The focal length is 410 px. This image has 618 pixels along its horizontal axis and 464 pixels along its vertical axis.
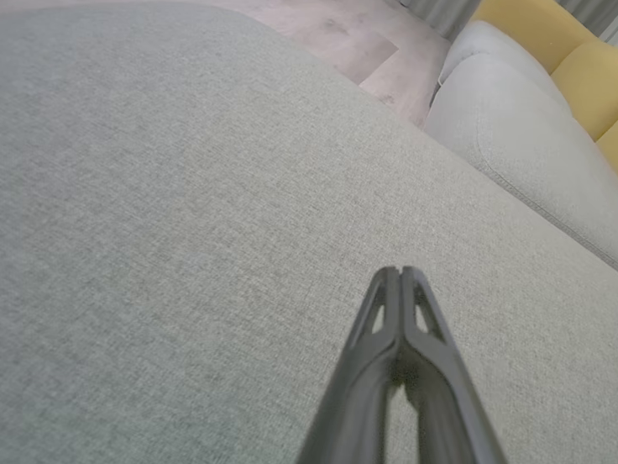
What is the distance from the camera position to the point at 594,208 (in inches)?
25.05

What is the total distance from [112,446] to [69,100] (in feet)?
0.561

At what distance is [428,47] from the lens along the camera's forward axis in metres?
2.670

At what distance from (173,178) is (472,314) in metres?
0.179

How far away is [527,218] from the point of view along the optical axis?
38.7 cm

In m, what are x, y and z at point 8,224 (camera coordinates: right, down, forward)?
(-0.106, -0.003, 0.169)

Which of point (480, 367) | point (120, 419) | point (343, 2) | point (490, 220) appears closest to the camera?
point (120, 419)

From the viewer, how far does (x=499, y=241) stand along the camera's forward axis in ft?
1.022

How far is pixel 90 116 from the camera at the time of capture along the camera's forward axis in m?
0.225

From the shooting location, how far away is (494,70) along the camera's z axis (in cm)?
117.6

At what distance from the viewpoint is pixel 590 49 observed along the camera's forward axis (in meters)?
2.026

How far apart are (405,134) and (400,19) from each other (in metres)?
2.819

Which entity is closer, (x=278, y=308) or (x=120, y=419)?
(x=120, y=419)

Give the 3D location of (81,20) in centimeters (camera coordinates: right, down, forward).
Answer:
(-14.5, -13.7, 30.1)

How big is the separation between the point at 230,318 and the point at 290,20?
1.683 m

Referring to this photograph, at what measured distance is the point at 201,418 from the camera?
146mm

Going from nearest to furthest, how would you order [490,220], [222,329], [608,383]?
[222,329] < [608,383] < [490,220]

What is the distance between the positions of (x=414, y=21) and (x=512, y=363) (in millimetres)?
3343

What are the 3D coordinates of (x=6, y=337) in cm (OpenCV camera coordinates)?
(-9.2, 3.3, 14.3)

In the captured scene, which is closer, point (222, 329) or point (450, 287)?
point (222, 329)

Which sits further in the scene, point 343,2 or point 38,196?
point 343,2

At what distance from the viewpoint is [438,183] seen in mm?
337

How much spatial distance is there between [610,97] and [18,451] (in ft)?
6.496
